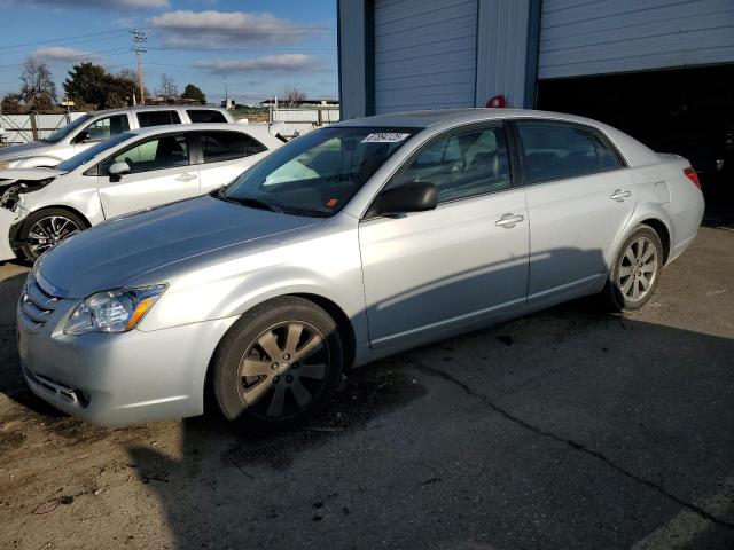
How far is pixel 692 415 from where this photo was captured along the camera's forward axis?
3145 mm

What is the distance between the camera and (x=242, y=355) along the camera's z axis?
2.84 m

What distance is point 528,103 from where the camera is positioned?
31.4 ft

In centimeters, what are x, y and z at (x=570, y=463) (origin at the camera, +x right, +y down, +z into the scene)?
(96, 89, 275)

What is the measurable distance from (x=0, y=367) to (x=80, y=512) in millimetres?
1945

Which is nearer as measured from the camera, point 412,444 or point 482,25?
point 412,444

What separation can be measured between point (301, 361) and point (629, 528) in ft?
5.44

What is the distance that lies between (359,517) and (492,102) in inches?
338

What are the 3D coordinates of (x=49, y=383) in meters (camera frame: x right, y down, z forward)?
(-1.53, 0.52, 2.82)

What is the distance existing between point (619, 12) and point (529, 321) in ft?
18.8

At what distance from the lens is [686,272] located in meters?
5.85

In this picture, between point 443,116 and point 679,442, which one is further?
point 443,116

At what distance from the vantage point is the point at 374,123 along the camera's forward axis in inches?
157

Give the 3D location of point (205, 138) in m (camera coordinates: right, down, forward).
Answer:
(-2.00, -1.70, 7.26)

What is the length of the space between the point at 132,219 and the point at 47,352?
1226 millimetres

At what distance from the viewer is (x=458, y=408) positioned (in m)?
3.27

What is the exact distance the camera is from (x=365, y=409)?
328cm

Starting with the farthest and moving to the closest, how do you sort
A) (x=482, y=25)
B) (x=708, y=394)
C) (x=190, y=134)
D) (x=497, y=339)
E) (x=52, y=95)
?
1. (x=52, y=95)
2. (x=482, y=25)
3. (x=190, y=134)
4. (x=497, y=339)
5. (x=708, y=394)

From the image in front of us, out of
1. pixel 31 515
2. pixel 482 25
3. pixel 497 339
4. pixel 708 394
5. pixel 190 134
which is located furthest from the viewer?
pixel 482 25

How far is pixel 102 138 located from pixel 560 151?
30.3ft

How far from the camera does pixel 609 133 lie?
174 inches

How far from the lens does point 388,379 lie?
362 cm

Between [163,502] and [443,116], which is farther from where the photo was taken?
[443,116]
